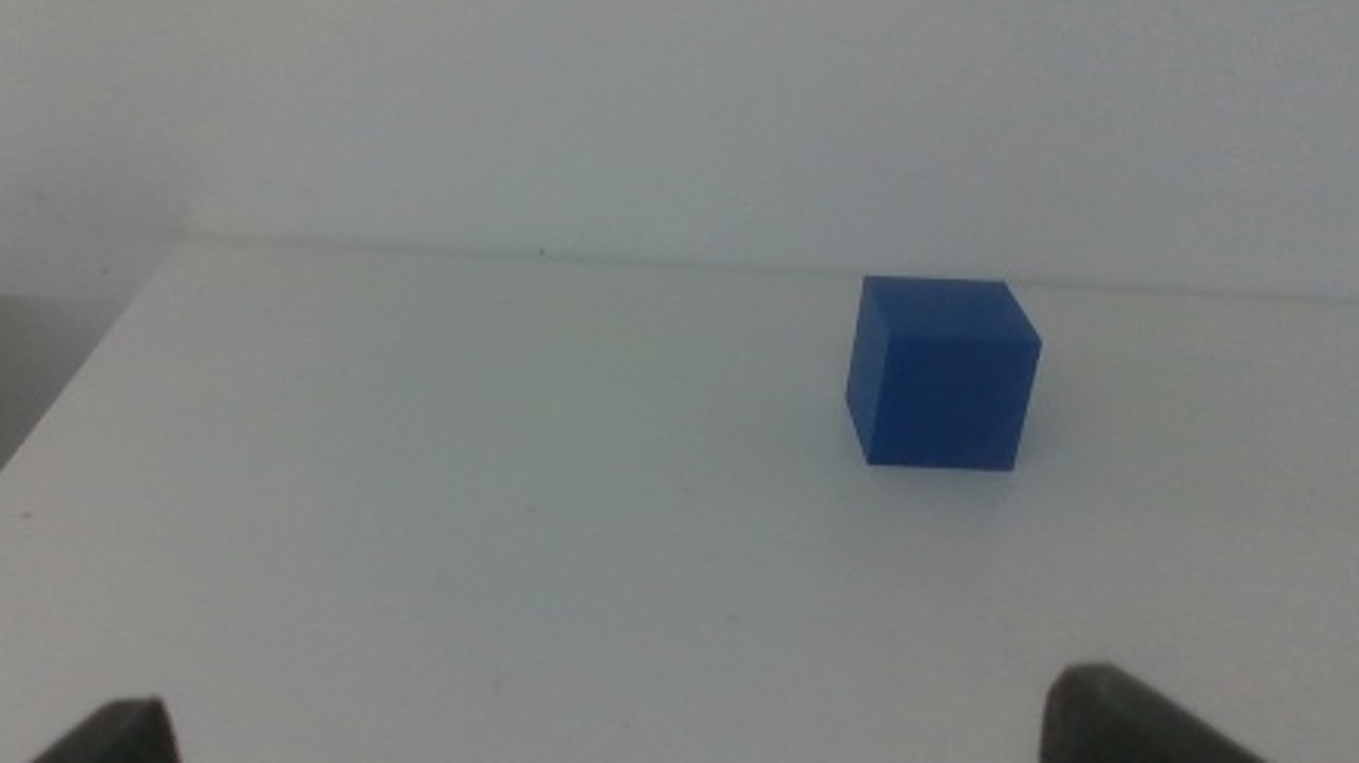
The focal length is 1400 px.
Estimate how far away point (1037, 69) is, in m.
0.588
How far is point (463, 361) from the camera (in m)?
0.554
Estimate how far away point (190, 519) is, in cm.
45.1
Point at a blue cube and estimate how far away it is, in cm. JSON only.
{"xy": [947, 345], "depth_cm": 46.1}
